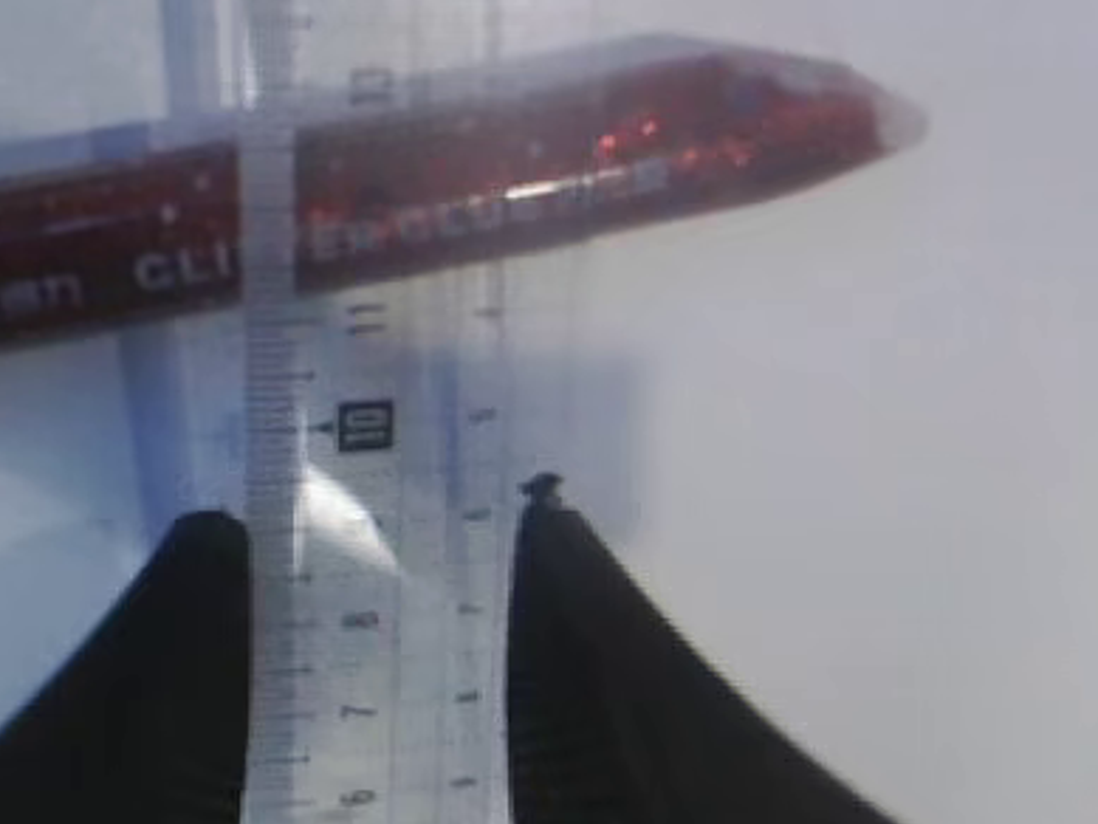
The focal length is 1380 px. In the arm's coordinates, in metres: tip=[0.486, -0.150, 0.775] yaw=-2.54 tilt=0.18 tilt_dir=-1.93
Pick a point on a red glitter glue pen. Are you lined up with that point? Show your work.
Red glitter glue pen: pixel (303, 221)
Going straight down, the gripper lands at: (370, 572)
Offset right in the picture: about -0.007 m
Offset up in the picture: about 0.035 m
Picture right, in the arm's axes = (cos(yaw), sin(yaw)) = (cos(-2.54), sin(-2.54)) = (-0.824, -0.566)
Picture up, in the arm's axes = (-sin(yaw), cos(yaw)) = (0.566, -0.824)
Move = offset right * picture right + offset up * picture up = -0.007 * (-0.824, -0.566) + 0.035 * (0.566, -0.824) = (0.026, -0.025) m
Target = tip + move = (0.486, -0.150) + (0.026, -0.025) = (0.512, -0.175) m
Distance to move = sqrt(0.026^2 + (-0.025)^2) = 0.036 m
Lined up (within 0.02 m)? 0.036 >= 0.02, so no
